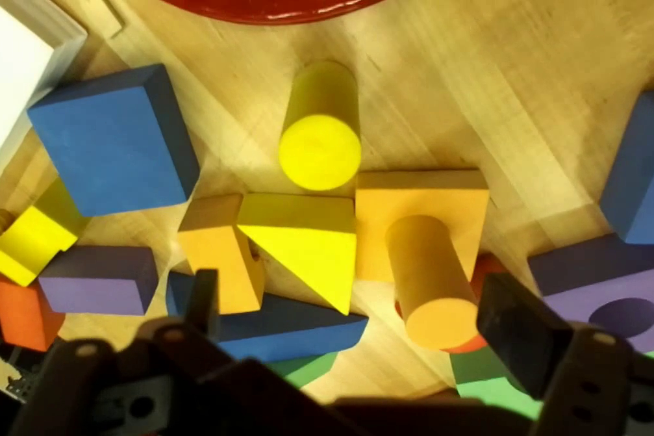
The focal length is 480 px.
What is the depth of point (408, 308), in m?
0.247
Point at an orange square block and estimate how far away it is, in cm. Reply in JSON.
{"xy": [373, 227], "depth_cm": 30.0}
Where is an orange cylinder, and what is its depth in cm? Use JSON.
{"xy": [442, 321], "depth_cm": 24.3}
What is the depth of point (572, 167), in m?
0.283
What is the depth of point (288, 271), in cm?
36.4
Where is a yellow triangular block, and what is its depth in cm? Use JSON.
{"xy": [317, 256], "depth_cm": 30.0}
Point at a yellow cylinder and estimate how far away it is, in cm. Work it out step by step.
Location: (320, 151)
Edges: (283, 125), (359, 125)
Size in the image = 359 - 283 = 76 px
Physical size: about 3.4 cm
Distance = focal length * physical size / size in the image = 480 * 3.4 / 76 = 21.5 cm
